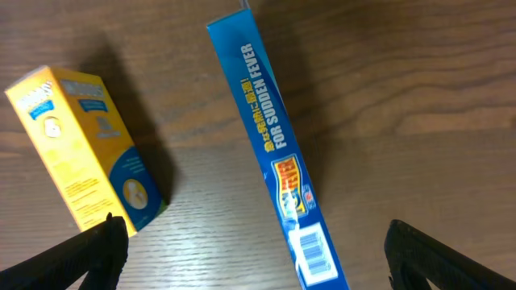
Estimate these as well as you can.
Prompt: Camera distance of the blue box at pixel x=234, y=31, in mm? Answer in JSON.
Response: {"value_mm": 138}

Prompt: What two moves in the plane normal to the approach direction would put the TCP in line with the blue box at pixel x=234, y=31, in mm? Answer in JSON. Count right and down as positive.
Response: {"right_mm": -12, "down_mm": -68}

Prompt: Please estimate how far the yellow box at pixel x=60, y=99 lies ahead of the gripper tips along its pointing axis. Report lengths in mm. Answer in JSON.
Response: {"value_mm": 113}

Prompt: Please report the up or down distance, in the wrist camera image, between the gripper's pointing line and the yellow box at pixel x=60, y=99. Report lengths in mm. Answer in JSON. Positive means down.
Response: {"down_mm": -22}

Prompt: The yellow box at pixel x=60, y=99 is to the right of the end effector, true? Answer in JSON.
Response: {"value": false}

